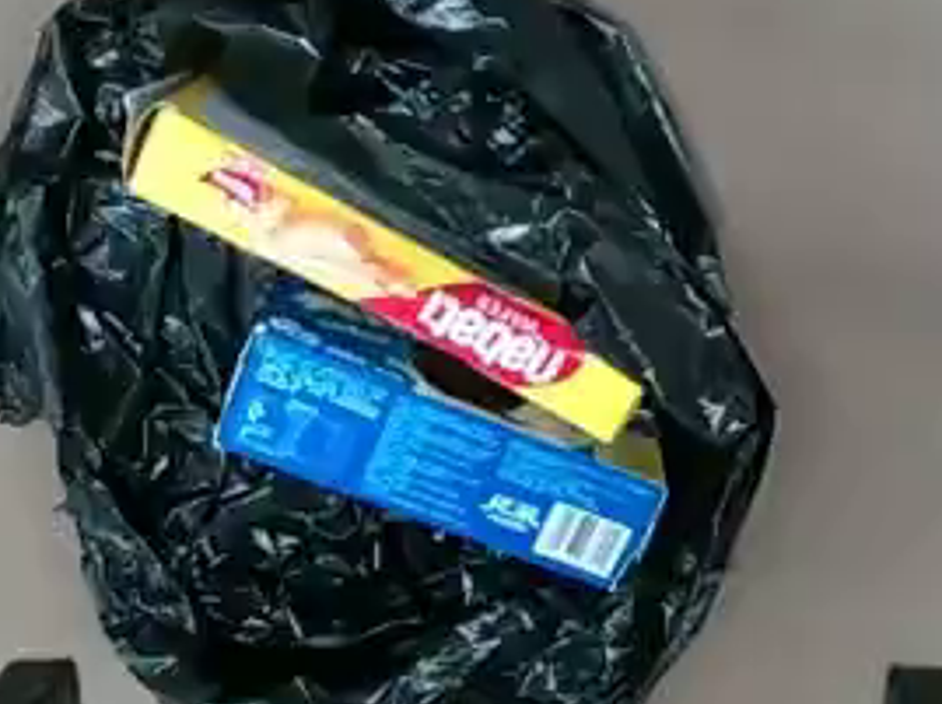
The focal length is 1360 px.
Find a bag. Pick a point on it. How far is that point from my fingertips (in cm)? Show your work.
Where the fingertips would meet: at (491, 688), depth ≈ 15.6 cm
Bag: at (435, 684), depth ≈ 57.7 cm
Ahead = object depth - fingertip depth = 57.7 - 15.6 = 42.1 cm
Right of the fingertips ≈ -4.6 cm
Down from the fingertips ≈ 13.6 cm
Distance = √(ahead² + right² + down²) = √(42.1² + (-4.6)² + 13.6²) = 44.5 cm
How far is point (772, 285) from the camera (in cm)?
58.8
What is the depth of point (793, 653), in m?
0.650
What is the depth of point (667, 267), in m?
0.505
